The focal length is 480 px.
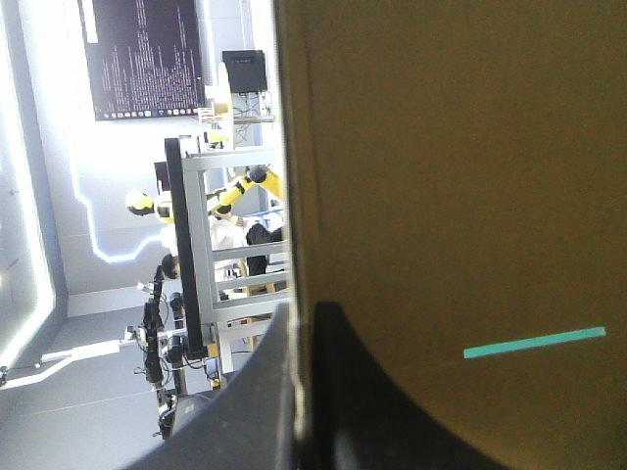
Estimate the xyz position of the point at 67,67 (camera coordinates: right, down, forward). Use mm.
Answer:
(-2173, -1292, 4390)

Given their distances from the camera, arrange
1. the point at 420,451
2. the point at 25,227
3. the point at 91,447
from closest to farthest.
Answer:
the point at 420,451
the point at 91,447
the point at 25,227

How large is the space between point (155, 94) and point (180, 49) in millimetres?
478

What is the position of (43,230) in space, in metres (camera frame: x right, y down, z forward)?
(-2.405, 0.179, 4.425)

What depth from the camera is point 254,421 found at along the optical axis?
69 mm

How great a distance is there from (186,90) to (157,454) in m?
4.786

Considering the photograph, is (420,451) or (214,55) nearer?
(420,451)

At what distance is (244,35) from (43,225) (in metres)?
2.535

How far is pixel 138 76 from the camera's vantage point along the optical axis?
4.479 m

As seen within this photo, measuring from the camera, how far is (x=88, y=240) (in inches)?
182.49

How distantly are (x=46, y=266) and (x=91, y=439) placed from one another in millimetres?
1930

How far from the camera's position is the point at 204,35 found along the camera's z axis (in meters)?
4.527

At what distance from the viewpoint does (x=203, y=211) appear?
4.226 ft

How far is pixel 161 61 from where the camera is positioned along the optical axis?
176.74 inches

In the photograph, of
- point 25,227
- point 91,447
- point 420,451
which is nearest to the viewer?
point 420,451

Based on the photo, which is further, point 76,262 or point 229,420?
point 76,262

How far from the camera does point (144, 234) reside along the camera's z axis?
4.695 m

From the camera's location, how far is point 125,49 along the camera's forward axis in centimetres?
443.0

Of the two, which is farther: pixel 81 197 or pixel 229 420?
pixel 81 197

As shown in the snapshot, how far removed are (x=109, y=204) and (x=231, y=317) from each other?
3.700 meters

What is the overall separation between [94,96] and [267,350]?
489.3 centimetres

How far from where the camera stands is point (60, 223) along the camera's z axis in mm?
4577

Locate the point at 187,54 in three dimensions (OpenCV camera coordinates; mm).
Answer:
(-1129, -1454, 4515)
